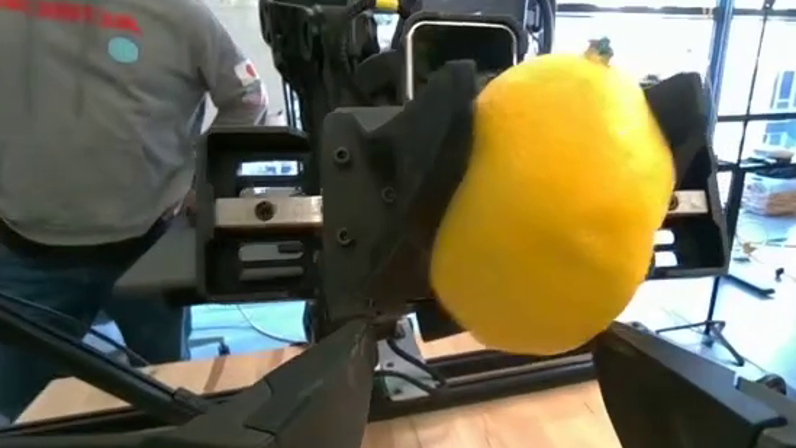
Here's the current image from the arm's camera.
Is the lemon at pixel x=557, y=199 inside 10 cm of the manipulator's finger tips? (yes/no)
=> yes
